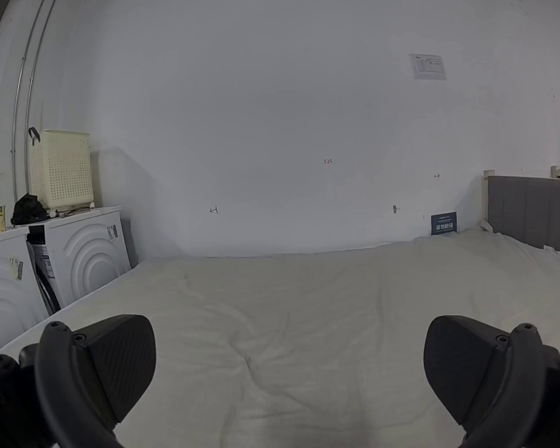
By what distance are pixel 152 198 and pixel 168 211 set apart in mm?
137

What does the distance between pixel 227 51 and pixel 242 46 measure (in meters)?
0.090

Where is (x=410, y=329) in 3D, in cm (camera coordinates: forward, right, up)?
(50.1, 31.6, -26.8)

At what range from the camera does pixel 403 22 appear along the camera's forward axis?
3.059 feet

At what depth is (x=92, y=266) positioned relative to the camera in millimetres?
996

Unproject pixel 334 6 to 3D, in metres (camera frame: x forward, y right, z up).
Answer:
(0.966, 0.309, 1.242)

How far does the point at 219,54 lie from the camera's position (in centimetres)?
111.6

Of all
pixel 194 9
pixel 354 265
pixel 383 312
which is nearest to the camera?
pixel 383 312

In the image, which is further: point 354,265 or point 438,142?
point 438,142

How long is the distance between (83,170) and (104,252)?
22.09 inches

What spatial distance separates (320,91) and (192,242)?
109.9 centimetres

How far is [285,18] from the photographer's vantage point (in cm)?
102.3

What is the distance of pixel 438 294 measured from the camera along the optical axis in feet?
1.995

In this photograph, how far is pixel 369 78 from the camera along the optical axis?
3.444ft

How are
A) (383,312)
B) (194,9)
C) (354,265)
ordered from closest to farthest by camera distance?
(383,312)
(354,265)
(194,9)

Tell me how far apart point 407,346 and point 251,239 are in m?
0.969

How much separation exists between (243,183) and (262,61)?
0.691 m

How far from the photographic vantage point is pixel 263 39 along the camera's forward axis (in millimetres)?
1069

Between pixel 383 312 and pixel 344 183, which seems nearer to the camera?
pixel 383 312

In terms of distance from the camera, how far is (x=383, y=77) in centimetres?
103.8

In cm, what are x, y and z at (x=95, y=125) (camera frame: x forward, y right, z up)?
(130.0, -133.8, 66.6)

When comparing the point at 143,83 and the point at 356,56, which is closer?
the point at 356,56

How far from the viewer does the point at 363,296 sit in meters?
0.706
